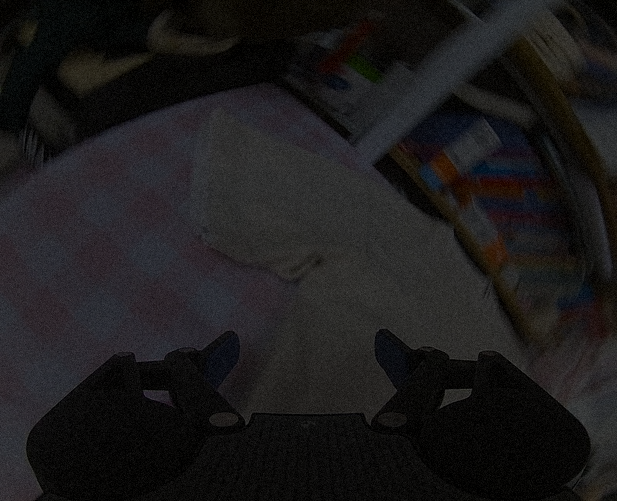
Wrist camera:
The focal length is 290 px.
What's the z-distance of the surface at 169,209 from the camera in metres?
0.193 metres
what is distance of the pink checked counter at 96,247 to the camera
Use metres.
0.149 metres
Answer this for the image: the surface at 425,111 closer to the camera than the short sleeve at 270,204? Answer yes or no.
No
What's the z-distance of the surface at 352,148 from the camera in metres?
0.415 metres
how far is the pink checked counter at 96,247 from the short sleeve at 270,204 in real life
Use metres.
0.153 metres
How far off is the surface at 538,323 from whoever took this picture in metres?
0.529 metres
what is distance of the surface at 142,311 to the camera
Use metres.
0.153 metres
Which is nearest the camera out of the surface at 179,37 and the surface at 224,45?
The surface at 179,37
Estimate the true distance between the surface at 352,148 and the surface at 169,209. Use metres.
0.312 metres
